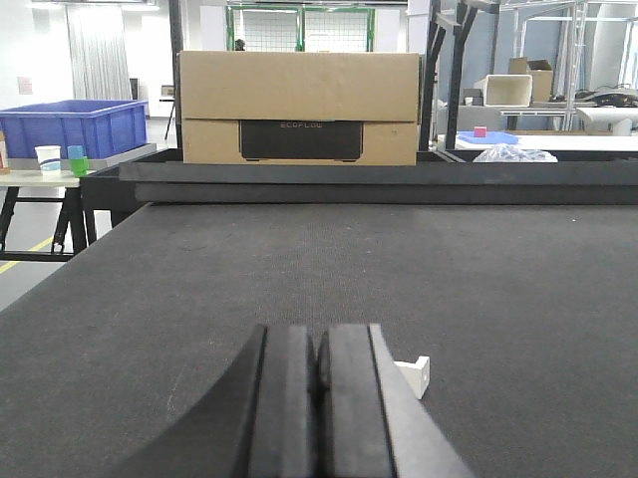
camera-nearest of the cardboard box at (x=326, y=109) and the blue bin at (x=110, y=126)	The cardboard box
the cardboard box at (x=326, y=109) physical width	0.21m
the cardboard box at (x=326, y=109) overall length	0.46m
